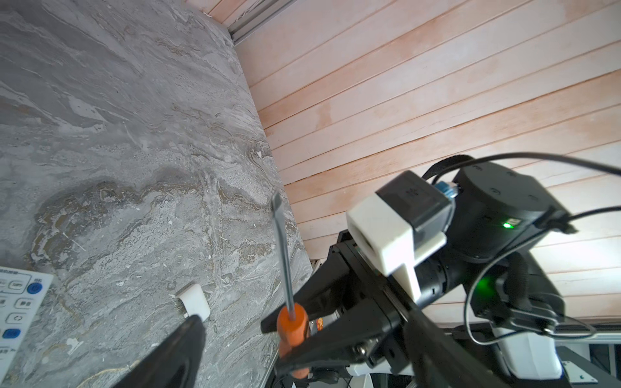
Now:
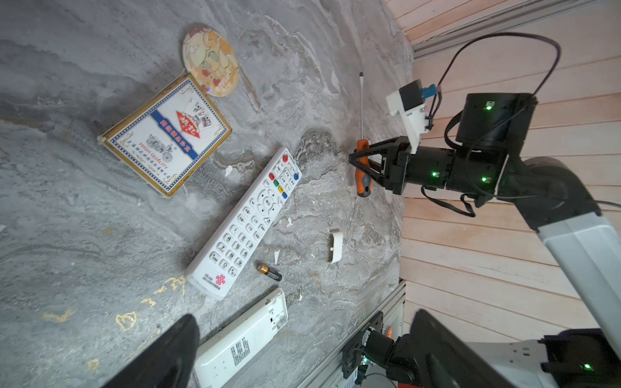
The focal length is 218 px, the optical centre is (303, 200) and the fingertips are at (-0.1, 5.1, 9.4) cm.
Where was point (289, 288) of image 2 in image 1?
out of view
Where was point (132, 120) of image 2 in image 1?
out of view
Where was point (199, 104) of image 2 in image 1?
out of view
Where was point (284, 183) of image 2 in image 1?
[2, 317]
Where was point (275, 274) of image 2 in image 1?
out of view
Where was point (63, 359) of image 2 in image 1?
out of view
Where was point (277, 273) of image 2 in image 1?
out of view
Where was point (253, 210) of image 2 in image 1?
out of view
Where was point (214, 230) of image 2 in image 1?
out of view
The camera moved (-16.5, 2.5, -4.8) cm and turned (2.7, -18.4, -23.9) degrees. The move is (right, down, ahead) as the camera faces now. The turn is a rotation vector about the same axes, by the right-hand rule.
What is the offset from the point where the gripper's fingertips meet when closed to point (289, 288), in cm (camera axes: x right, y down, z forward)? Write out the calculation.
In image 1: out of view, so can't triangulate
Estimated depth ≈ 33.6 cm
Right of the camera ≈ -2.2 cm
Down from the camera ≈ 12.7 cm
From the fingertips = (right, down, depth) - fingertips = (-2.2, 12.7, 33.6) - (-0.1, 5.1, 9.4) = (-2.1, 7.6, 24.2) cm
Is that point where the fingertips would close? no
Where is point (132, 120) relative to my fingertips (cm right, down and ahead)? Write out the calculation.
In image 1: out of view, so can't triangulate
Estimated depth ≈ 16.5 cm
Right of the camera ≈ -13.0 cm
Down from the camera ≈ -5.7 cm
From the fingertips = (right, down, depth) - fingertips = (-13.0, -5.7, 16.5) - (-0.1, 5.1, 9.4) = (-12.9, -10.8, 7.1) cm
Is that point where the fingertips would close? no
